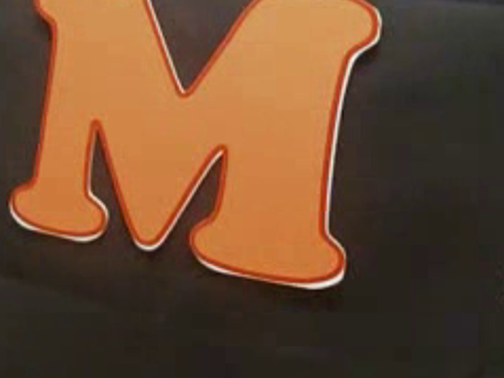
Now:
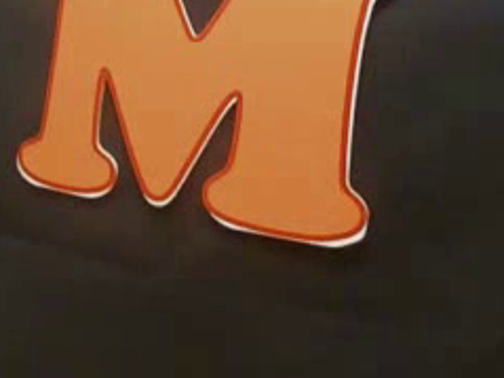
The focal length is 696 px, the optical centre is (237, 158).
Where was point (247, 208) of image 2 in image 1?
[232, 252]
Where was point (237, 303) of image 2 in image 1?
[223, 340]
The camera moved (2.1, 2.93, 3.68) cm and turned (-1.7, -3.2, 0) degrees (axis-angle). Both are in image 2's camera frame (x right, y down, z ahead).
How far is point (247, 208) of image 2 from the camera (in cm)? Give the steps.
Same point in image 1: (232, 252)
Lens distortion: too large to triangulate
Estimated depth ~ 56.6 cm
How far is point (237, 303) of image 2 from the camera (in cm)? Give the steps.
Same point in image 1: (223, 340)
Lens distortion: too large to triangulate
Estimated depth ~ 58.5 cm
